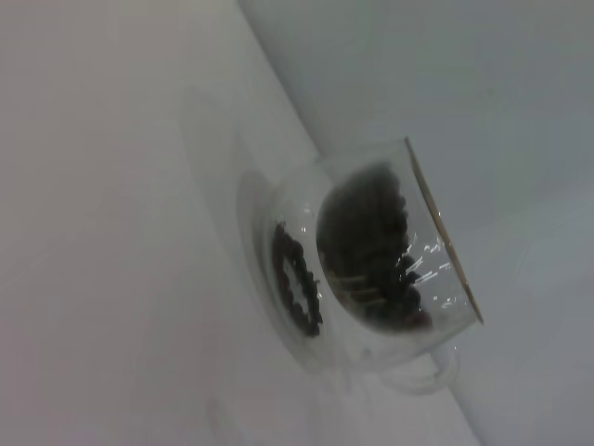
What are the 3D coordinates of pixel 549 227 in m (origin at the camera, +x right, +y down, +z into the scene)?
(0.264, 0.002, 0.583)

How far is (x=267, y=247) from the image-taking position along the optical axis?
0.28 metres

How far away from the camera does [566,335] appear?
27.37 inches

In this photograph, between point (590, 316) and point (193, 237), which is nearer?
point (193, 237)

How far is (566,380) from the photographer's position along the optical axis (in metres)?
0.75

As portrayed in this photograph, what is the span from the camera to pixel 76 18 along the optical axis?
0.19 m

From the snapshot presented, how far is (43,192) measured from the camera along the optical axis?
0.14 metres

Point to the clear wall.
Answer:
[429,243]

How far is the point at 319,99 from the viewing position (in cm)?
47.5

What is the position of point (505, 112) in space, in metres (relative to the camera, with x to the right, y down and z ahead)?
(0.186, -0.098, 0.494)

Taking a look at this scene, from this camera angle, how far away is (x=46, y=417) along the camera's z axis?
112mm

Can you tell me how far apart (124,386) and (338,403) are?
170 mm

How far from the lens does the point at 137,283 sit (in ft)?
0.52

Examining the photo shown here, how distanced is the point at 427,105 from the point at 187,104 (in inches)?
11.45

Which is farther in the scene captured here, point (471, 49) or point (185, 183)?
point (471, 49)

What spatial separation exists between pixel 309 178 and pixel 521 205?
257mm

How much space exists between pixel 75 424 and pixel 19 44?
0.10 metres

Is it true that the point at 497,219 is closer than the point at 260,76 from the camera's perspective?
No
